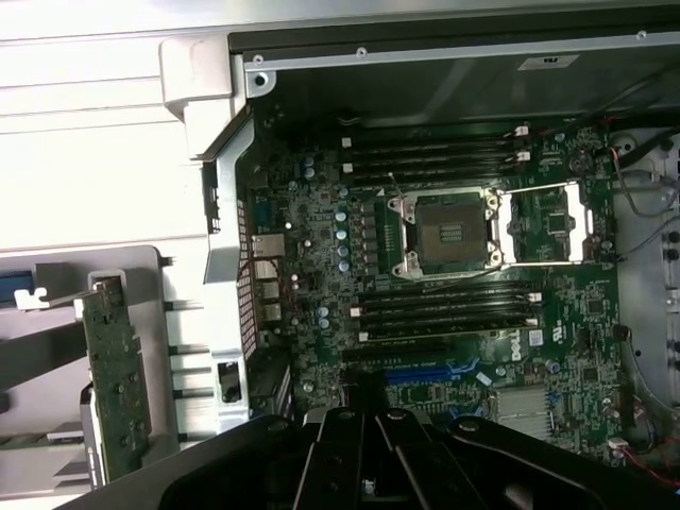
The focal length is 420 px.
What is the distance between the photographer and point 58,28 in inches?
14.19

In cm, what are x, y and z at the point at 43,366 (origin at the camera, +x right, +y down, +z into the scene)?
(-21.2, 7.6, 29.6)

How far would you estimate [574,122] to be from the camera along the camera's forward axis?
344mm

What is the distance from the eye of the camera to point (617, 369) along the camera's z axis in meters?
0.358

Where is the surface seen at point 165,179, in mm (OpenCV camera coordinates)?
(-152, -71, 365)

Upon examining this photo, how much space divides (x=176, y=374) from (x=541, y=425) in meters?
0.320

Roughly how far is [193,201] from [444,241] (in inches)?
8.34

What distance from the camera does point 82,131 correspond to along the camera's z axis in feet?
1.193

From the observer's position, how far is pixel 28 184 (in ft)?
1.196

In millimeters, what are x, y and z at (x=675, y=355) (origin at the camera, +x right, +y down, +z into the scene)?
(301, 85, 370)

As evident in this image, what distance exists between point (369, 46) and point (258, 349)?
22.1cm

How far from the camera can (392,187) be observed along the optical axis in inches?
13.72

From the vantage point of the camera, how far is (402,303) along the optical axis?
1.144 feet

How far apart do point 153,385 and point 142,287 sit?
0.289 feet

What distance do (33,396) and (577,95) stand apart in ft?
1.665

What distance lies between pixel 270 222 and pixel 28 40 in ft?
0.880

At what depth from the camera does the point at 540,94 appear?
11.65 inches

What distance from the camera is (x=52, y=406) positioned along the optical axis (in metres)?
0.363

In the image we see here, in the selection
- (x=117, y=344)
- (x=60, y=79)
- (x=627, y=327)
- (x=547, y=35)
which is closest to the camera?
(x=547, y=35)

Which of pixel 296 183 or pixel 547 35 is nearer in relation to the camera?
pixel 547 35

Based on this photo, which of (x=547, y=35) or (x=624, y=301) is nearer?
(x=547, y=35)

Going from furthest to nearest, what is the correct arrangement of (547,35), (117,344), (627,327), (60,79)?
(60,79) → (627,327) → (117,344) → (547,35)
